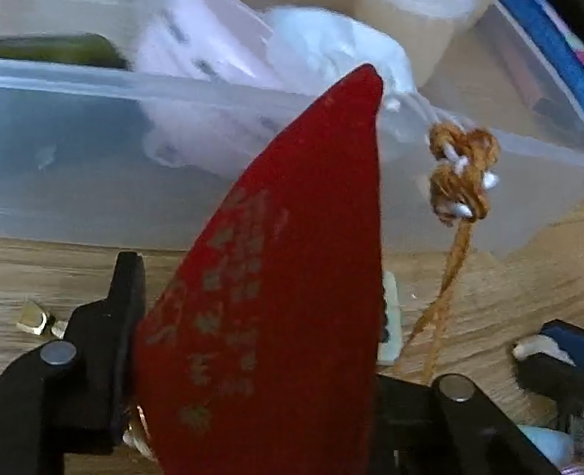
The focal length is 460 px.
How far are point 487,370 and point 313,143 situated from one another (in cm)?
15.9

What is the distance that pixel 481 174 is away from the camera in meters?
0.09

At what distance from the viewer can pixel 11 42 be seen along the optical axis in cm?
10.2

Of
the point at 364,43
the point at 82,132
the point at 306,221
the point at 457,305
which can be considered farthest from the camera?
the point at 457,305

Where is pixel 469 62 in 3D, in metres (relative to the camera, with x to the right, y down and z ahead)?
(0.103, -0.090, 0.231)

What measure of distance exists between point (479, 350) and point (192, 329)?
15.2 centimetres

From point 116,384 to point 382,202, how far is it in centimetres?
10.0

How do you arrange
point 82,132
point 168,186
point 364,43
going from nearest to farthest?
1. point 82,132
2. point 168,186
3. point 364,43

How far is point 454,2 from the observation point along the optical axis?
0.18 metres

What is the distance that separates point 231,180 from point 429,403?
0.07 metres

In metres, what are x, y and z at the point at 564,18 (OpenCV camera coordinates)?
(0.267, -0.181, 0.341)

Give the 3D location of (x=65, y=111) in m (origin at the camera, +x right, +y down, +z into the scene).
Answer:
(-0.043, -0.024, 0.078)

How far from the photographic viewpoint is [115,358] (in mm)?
79

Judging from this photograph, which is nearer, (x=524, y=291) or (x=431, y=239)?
(x=431, y=239)

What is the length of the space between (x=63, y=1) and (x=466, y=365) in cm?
24.9

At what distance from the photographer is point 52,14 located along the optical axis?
17.6 cm

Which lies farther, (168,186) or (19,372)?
(168,186)

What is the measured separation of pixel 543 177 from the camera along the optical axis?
152 millimetres

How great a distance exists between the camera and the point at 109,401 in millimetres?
70

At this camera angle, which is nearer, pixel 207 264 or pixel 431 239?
pixel 207 264

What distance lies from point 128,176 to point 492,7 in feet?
0.69

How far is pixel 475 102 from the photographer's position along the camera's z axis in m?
0.23

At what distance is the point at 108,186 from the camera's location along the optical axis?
0.349ft
